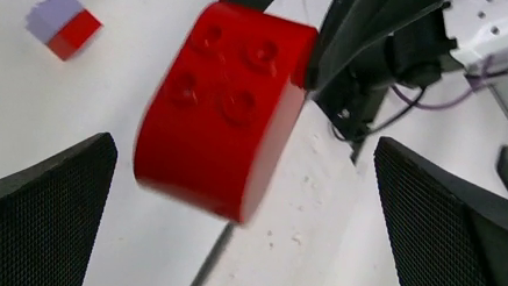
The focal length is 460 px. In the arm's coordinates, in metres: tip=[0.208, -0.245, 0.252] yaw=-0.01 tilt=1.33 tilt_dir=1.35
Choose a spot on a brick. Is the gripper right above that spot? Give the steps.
Brick: pixel (228, 107)
Going straight down, the gripper lands at: (37, 204)
Error right in the picture ≈ -0.026 m (measured in the arm's xy plane; from this camera angle, the point appears right of the landing spot)
Error up in the picture ≈ 0.000 m
Picture right, in the arm's axes = (cos(yaw), sin(yaw)) = (cos(-0.01), sin(-0.01)) = (1.000, -0.010)
Picture up, in the arm's axes = (-sin(yaw), cos(yaw)) = (0.010, 1.000)
Move = error right · picture right + error up · picture up = -0.026 · (1.000, -0.010) + 0.000 · (0.010, 1.000) = (-0.026, 0.000) m
Goal = tip + move = (0.208, -0.245) + (-0.026, 0.000) = (0.182, -0.245) m
Length of the move = √((-0.026)² + 0.000²) = 0.026 m
Lined up (within 0.02 m)? 0.026 ≥ 0.02, so no
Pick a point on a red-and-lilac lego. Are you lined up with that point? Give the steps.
Red-and-lilac lego: pixel (63, 24)
Going straight down, the gripper lands at: (37, 204)
Error right in the picture ≈ -0.013 m (measured in the arm's xy plane; from this camera angle, the point appears right of the landing spot)
Error up in the picture ≈ 0.126 m
Picture right, in the arm's axes = (cos(yaw), sin(yaw)) = (cos(-0.01), sin(-0.01)) = (1.000, -0.010)
Picture up, in the arm's axes = (-sin(yaw), cos(yaw)) = (0.010, 1.000)
Move = error right · picture right + error up · picture up = -0.013 · (1.000, -0.010) + 0.126 · (0.010, 1.000) = (-0.012, 0.126) m
Goal = tip + move = (0.208, -0.245) + (-0.012, 0.126) = (0.196, -0.119) m
Length of the move = √((-0.012)² + 0.126²) = 0.127 m
Lined up (within 0.02 m)? 0.127 ≥ 0.02, so no
